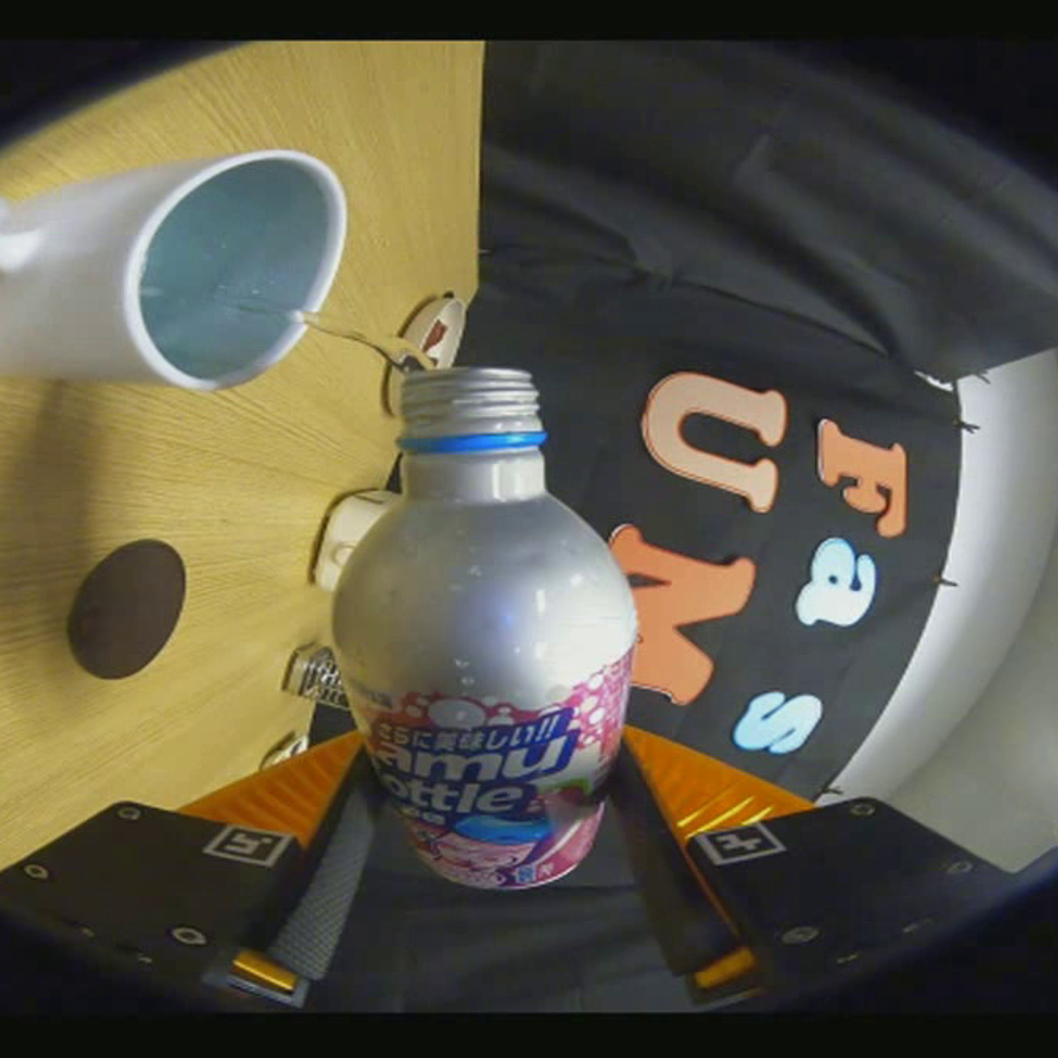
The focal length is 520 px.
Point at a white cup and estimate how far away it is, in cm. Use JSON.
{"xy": [111, 262], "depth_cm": 6.3}
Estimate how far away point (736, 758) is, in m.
0.857
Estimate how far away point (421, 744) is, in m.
0.093
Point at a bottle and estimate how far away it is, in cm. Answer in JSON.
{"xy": [486, 617], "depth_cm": 8.5}
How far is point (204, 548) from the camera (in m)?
0.338
